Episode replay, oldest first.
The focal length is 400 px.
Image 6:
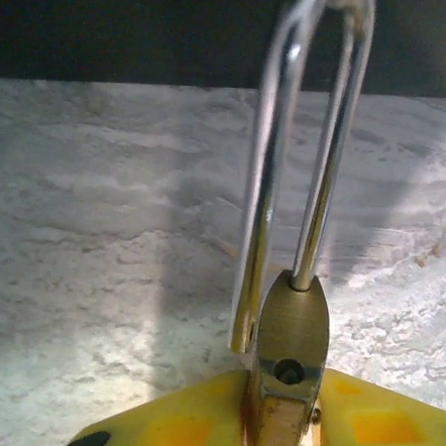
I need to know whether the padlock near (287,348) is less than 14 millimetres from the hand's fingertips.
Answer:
No
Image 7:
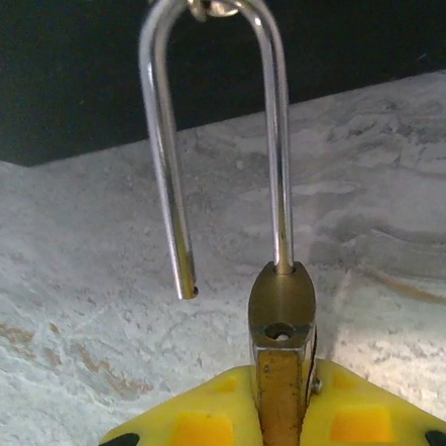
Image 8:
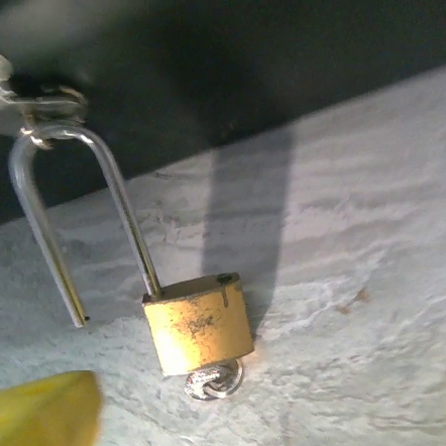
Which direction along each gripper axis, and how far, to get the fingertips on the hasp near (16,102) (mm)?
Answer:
That's 56 millimetres to the left, 63 millimetres up and 19 millimetres forward.
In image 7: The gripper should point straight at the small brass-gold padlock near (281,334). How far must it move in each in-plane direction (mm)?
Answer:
It needs 0 millimetres to the right and 25 millimetres up.
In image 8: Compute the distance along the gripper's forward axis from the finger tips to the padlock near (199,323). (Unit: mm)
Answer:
That'd be 27 millimetres.
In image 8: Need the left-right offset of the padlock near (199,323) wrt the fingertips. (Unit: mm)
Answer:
24 millimetres to the left, more or less.
